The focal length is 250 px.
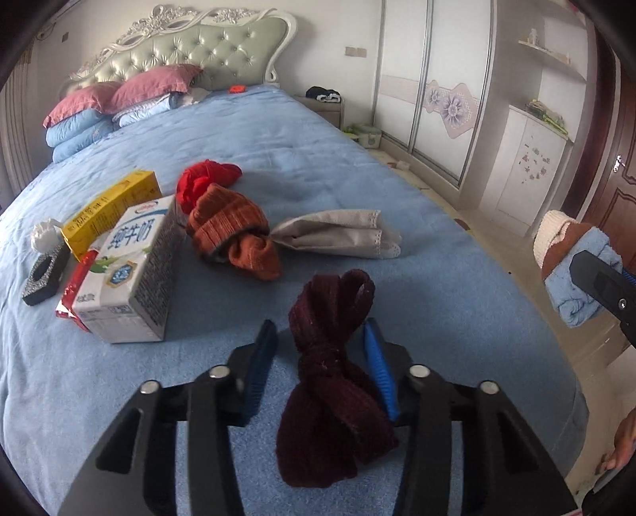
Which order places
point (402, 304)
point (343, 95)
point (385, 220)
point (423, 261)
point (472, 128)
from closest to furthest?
point (402, 304) → point (423, 261) → point (385, 220) → point (472, 128) → point (343, 95)

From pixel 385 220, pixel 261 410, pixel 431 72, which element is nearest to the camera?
pixel 261 410

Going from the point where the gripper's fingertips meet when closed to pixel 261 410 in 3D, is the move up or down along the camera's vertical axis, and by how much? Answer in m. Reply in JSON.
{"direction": "down", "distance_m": 0.031}

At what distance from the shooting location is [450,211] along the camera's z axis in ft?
4.09

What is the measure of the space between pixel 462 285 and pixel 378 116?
7.210ft

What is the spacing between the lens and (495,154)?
1.04 metres

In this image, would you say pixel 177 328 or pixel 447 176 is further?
pixel 447 176

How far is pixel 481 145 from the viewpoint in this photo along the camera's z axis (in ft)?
3.28

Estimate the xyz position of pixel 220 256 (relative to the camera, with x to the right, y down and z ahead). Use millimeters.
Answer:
(-64, -6, 148)

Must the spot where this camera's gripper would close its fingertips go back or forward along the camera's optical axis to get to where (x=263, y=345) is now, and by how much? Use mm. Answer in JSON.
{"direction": "back", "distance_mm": 34}

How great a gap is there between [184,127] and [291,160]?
487 mm

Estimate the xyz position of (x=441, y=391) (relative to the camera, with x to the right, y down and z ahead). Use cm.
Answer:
(3.8, 4.0, 6.3)

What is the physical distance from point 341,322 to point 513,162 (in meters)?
1.50

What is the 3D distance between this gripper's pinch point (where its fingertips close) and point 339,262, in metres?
0.05

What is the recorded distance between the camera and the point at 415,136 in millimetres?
1497

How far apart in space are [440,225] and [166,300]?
24.0 cm

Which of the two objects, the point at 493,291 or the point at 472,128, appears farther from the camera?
the point at 472,128

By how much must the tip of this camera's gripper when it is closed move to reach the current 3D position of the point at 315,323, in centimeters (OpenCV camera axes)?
(-0.1, -1.0, -2.6)

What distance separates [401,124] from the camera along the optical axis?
1.59m

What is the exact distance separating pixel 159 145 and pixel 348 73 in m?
1.90

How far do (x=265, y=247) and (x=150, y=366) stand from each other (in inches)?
3.86

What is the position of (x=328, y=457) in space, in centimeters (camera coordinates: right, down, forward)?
(0.3, 6.8, 6.7)

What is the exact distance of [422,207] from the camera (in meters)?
0.24

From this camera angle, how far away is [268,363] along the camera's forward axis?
10.0 cm

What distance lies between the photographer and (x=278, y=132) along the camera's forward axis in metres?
0.44

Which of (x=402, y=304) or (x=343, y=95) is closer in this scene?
(x=402, y=304)

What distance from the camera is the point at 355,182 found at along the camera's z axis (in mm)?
277
